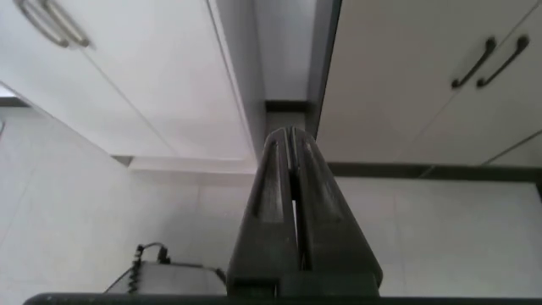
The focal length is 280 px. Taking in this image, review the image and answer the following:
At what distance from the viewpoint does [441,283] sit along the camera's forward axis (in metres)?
0.993

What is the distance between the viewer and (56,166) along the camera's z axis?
1094 millimetres

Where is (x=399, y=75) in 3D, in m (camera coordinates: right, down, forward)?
(0.287, -0.167, 0.610)

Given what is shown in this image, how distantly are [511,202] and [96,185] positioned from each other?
160.0 cm

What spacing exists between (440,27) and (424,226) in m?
0.794

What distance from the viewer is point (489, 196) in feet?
3.457

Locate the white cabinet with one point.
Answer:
[126,76]

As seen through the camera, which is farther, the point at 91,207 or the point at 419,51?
the point at 91,207

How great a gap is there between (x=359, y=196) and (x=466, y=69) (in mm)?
586

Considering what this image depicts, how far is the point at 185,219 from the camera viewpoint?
3.325 feet

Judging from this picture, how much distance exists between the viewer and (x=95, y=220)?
1.029 meters

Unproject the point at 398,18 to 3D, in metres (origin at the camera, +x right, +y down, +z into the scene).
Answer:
(0.216, -0.224, 0.461)

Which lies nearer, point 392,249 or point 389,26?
point 389,26

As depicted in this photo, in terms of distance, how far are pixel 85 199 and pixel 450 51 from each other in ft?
4.048

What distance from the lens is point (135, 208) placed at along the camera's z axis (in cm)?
103.4

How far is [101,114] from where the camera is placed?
0.774 meters

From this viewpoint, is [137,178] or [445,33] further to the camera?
[137,178]

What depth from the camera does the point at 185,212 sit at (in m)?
1.021
